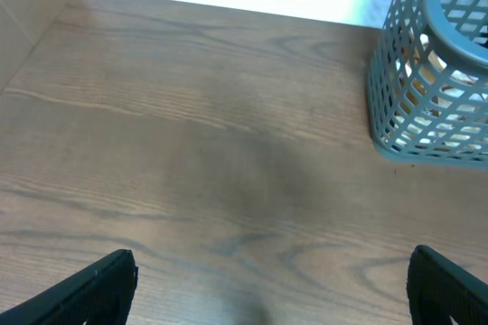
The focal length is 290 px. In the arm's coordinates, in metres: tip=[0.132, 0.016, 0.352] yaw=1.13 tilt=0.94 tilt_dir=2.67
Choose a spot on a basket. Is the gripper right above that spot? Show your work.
Basket: pixel (455, 90)
Where the gripper would land: (241, 306)
Offset right in the image ≈ 0.255 m
Offset up in the image ≈ 0.234 m
Image right, in the arm's axes = (cos(yaw), sin(yaw)) = (cos(1.13), sin(1.13)) = (0.427, 0.904)
Image up, in the arm's axes = (-sin(yaw), cos(yaw)) = (-0.904, 0.427)
Move = offset right × image right + offset up × image up = 0.255 × (0.427, 0.904) + 0.234 × (-0.904, 0.427) = (-0.103, 0.330) m
Target = tip + move = (0.132, 0.016) + (-0.103, 0.330) = (0.029, 0.346) m
Distance to move = √((-0.103)² + 0.330²) = 0.346 m
Lined up (within 0.02 m)? 0.346 ≥ 0.02, so no
